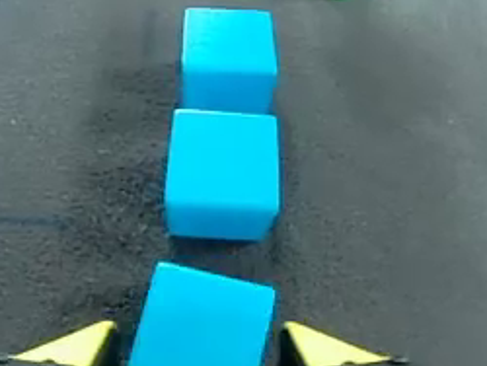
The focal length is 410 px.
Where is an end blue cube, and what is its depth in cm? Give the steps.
Position in the image: (228, 67)
Edges: (182, 60), (275, 60)
Apparent span = 275 - 182 = 93 px
True span ≈ 3.0 cm
Depth = focal length × true span / apparent span = 410 × 3.0 / 93 = 13.2 cm
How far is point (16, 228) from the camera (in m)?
0.134
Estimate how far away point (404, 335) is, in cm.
11.9
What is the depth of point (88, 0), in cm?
18.2
